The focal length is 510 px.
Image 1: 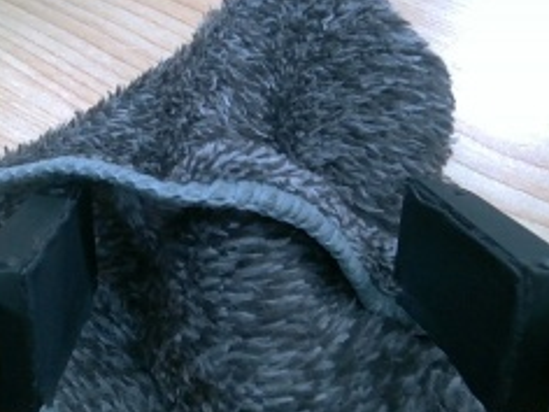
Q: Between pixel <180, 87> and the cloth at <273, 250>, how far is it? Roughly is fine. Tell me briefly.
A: It comes to 5 centimeters.
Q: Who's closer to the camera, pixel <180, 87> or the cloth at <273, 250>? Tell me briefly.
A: The cloth at <273, 250>, it seems.
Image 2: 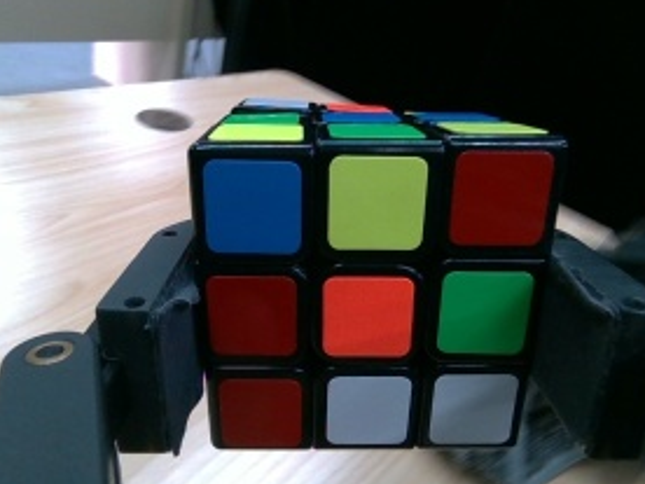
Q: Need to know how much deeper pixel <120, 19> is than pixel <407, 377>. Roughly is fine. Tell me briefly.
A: Roughly 153 centimeters farther from the camera.
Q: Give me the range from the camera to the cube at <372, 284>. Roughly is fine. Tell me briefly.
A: 9 centimeters from the camera.
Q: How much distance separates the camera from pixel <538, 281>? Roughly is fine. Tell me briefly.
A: 9 centimeters or so.
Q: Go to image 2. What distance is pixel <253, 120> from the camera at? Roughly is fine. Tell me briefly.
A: Roughly 10 centimeters.
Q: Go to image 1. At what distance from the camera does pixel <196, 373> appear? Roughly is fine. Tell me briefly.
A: Somewhere near 9 centimeters.
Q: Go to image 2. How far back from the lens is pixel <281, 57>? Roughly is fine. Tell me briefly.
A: 149 centimeters from the camera.
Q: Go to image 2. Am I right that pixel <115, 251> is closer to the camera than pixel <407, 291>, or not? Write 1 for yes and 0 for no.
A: 0
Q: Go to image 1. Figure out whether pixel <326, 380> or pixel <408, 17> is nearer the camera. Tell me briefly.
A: Pixel <326, 380>.
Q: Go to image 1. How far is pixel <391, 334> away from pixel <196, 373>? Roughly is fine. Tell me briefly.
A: About 4 centimeters apart.
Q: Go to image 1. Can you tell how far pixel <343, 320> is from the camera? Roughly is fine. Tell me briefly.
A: Looks like 10 centimeters.
